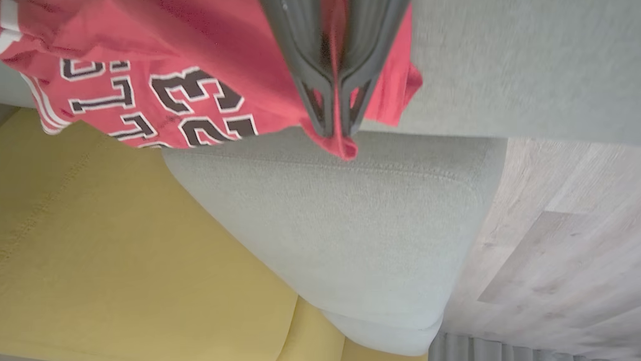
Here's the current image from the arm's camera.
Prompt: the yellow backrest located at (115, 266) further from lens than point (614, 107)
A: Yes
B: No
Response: A

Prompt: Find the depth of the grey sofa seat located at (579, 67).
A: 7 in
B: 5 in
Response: A

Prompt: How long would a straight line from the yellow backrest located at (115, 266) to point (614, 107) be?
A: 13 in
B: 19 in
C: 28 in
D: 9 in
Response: C

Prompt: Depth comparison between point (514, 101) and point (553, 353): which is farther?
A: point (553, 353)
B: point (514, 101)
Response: A

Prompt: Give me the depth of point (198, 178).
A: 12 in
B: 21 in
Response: B

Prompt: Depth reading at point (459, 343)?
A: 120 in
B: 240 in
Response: A

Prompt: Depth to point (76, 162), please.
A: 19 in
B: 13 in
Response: A

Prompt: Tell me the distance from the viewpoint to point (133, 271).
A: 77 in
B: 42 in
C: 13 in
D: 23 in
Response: D

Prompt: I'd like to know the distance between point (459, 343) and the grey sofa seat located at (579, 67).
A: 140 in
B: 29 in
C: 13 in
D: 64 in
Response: A

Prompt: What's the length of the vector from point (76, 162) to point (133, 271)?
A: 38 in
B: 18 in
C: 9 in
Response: C

